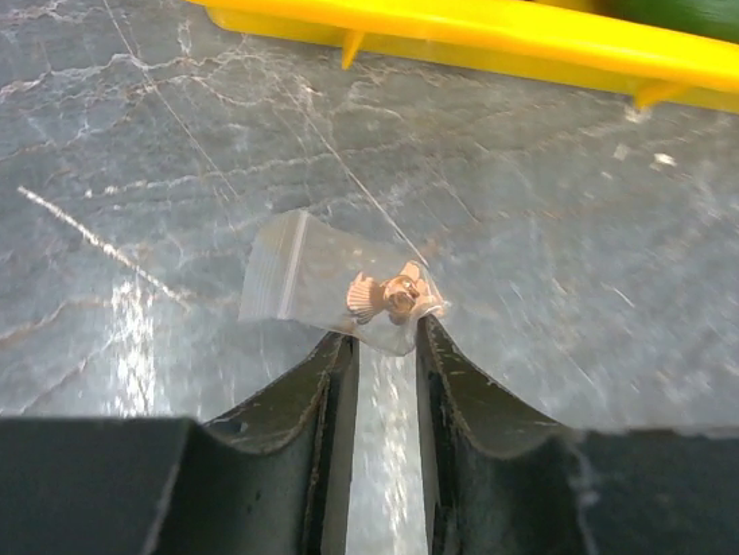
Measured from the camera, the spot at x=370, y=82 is 20.1 centimeters away.
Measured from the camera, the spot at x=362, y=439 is 20.5 centimeters away.
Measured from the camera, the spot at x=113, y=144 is 18.4 centimeters away.
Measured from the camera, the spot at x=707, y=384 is 23.8 centimeters away.
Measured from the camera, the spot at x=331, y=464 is 8.5 centimeters away.
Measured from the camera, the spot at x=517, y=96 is 21.4 centimeters away.
